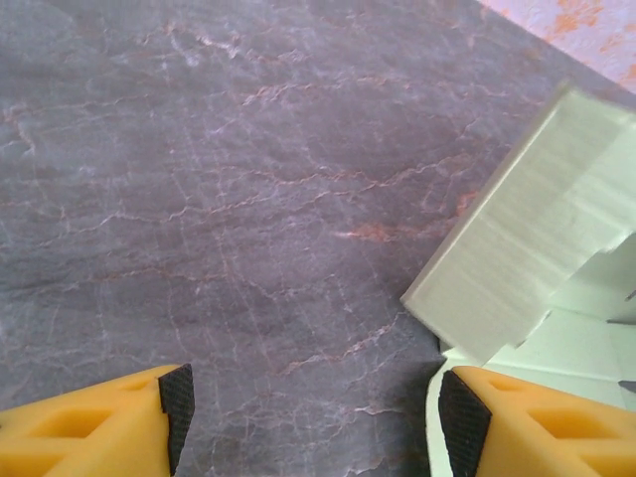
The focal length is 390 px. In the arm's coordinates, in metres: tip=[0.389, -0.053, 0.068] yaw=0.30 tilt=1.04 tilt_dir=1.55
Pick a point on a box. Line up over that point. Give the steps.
Box: at (537, 248)
Going straight down, the gripper lands at: (242, 407)
Gap right in the picture ≈ 0.076 m
Gap up in the picture ≈ 0.048 m
Picture right, in the arm's axes = (cos(yaw), sin(yaw)) = (cos(0.30), sin(0.30)) = (0.955, 0.296)
Picture up, in the arm's axes = (-sin(yaw), cos(yaw)) = (-0.296, 0.955)
Move = gap right × picture right + gap up × picture up = 0.076 × (0.955, 0.296) + 0.048 × (-0.296, 0.955) = (0.058, 0.068) m
Target = tip + move = (0.389, -0.053) + (0.058, 0.068) = (0.447, 0.015) m
Length of the move = √(0.058² + 0.068²) = 0.089 m
Lined up to begin with (within 0.02 m)? 0.089 ≥ 0.02, so no
